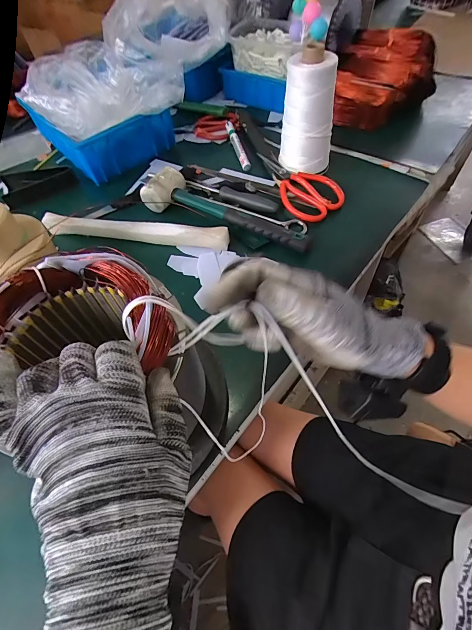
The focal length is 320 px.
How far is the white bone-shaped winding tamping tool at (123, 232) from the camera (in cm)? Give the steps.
Edge pixels: (43, 225), (229, 240)
Actual span parallel to the image plane ≈ 28.4 cm
Apparent span = √((229 − 43)² + (240 − 225)²) = 187 px
Distance = focal length × actual span ÷ apparent span = 320 × 28.4 ÷ 187 = 48.6 cm
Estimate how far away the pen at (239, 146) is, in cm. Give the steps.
Edge pixels: (226, 121), (248, 171)
Actual span parallel to the image plane ≈ 10.4 cm
Apparent span = √((248 − 226)² + (171 − 121)²) = 55 px
Distance = focal length × actual span ÷ apparent span = 320 × 10.4 ÷ 55 = 60.5 cm
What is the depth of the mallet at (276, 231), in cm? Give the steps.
Edge pixels: (149, 178), (304, 253)
Actual span parallel to the image plane ≈ 26.1 cm
Apparent span = √((304 − 149)² + (253 − 178)²) = 172 px
Distance = focal length × actual span ÷ apparent span = 320 × 26.1 ÷ 172 = 48.6 cm
